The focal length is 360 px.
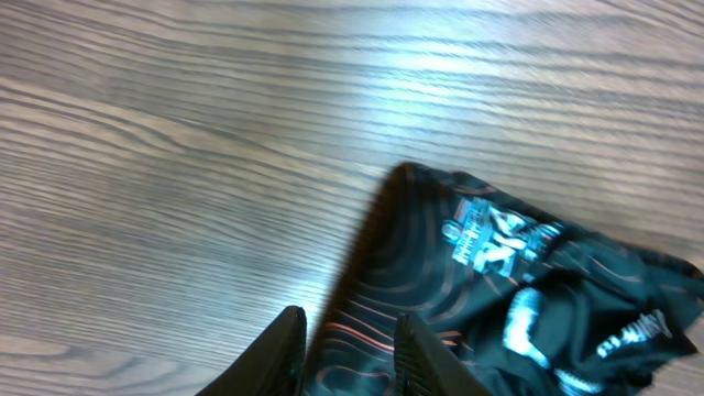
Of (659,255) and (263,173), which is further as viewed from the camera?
(659,255)

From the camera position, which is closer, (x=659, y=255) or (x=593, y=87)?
(x=593, y=87)

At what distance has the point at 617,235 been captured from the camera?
0.782 ft

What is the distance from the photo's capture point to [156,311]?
0.229 meters

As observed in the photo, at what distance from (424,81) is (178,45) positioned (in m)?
0.133

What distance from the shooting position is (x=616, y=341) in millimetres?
199

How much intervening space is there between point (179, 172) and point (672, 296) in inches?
12.42

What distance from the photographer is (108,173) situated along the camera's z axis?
20.1cm

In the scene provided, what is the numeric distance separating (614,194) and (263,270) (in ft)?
0.758

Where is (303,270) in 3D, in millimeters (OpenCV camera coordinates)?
(-32, 45, 228)

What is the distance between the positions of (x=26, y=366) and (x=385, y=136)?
276mm

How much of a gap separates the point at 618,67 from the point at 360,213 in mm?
174

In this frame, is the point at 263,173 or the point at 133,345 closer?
the point at 263,173

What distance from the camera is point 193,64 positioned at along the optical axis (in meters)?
0.189

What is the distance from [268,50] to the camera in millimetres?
190

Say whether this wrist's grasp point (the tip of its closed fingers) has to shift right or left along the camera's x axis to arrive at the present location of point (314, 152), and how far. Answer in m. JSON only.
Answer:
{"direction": "left", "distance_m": 0.022}

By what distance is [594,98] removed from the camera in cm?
21.0

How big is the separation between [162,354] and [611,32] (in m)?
0.341

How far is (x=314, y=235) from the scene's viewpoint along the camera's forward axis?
22.2cm

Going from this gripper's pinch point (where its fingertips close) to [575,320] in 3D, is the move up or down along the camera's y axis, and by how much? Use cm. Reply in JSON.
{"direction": "down", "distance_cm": 3.4}

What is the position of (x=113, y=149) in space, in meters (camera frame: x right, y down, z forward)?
(-0.134, -0.028, 0.198)

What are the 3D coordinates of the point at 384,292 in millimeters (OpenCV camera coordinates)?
(17, 51, 196)

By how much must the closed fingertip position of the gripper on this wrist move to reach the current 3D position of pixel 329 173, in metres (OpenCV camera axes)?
(-0.013, -0.049, 0.116)

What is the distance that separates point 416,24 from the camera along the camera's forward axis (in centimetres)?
19.2

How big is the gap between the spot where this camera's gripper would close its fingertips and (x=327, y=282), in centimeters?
13.9
